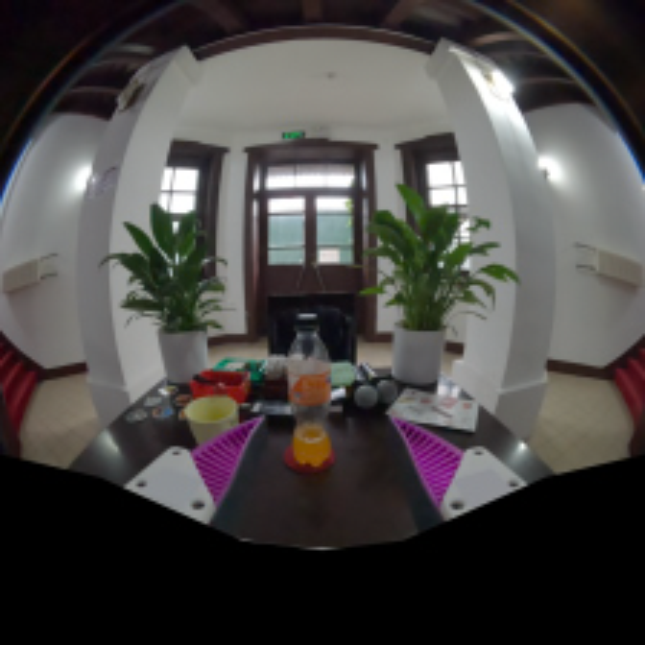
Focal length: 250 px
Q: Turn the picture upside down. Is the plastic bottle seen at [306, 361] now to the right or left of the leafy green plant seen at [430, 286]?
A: right
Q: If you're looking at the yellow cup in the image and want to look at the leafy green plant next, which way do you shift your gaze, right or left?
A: right
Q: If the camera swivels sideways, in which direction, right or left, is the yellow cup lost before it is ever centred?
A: right
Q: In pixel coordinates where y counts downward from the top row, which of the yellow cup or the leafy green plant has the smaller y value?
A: the leafy green plant
